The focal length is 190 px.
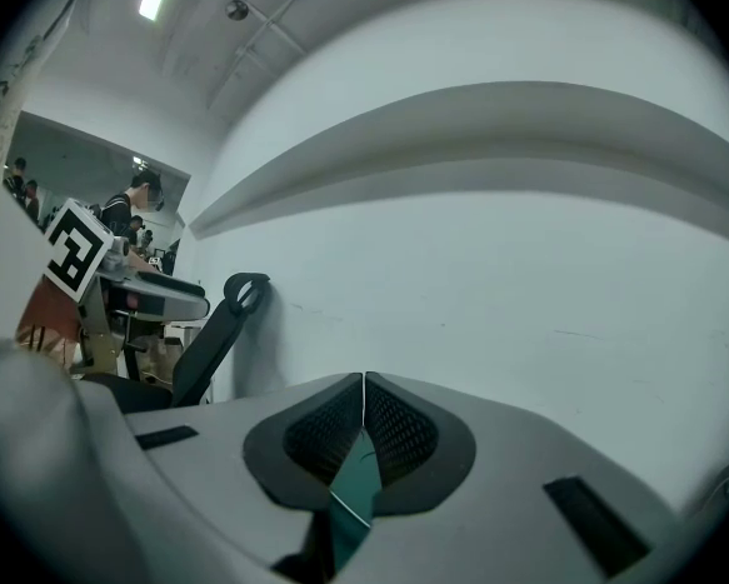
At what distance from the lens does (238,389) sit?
2.662ft

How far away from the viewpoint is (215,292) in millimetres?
1110

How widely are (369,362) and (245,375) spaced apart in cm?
69.0

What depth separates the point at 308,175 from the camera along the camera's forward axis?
643 mm

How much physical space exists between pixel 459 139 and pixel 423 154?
0.10 meters

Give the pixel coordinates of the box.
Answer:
(355, 495)

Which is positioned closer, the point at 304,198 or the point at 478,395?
the point at 478,395

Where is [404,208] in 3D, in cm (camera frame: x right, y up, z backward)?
(10.1, 21.0, -44.1)

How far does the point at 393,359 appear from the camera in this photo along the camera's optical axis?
417 millimetres

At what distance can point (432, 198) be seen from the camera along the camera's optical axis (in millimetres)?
405

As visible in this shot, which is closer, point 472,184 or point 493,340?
point 493,340

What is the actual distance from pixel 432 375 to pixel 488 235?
31.2 centimetres

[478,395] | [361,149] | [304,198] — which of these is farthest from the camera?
[304,198]

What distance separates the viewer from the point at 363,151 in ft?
1.57

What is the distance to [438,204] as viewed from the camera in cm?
39.6

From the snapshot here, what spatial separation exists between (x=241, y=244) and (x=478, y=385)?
1196 millimetres

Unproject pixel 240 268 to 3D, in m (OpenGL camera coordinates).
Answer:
(-0.666, 0.121, -0.906)

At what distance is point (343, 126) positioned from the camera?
1.267 ft
